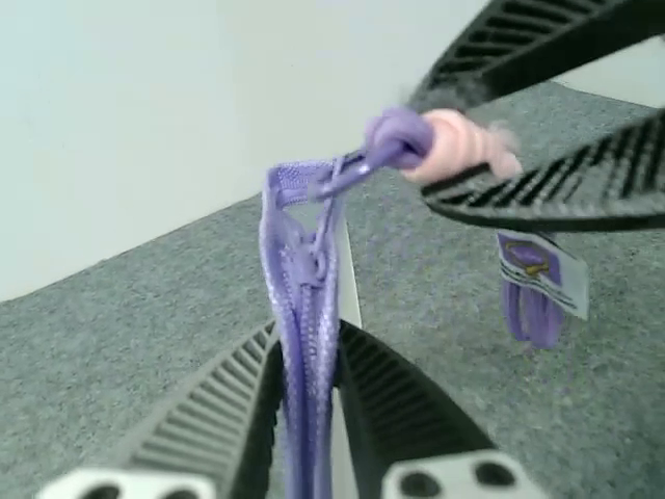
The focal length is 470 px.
I'd like the distance from the camera to the point at <89, 377>. Tell me briefly. Answer: It's about 397 millimeters away.
Compare the point at <500, 209> with the point at <58, 435>: which one is closer to the camera? Tell me briefly. Answer: The point at <500, 209> is in front.
How far is the point at <348, 122> away from the point at <500, 209>? Tell me briefly. Answer: About 574 millimeters, straight-line.
How far does the camera sit from the point at <566, 468>? Tell me briefly. Answer: Maybe 284 millimeters.
Estimate, in the real 3D scene, the distance from the point at <555, 461> to the point at <566, 468>. Tell me briefly. Answer: roughly 7 millimeters
checking depth order, the point at <555, 461> or the point at <348, 122> nearer the camera? Tell me briefly. Answer: It's the point at <555, 461>.
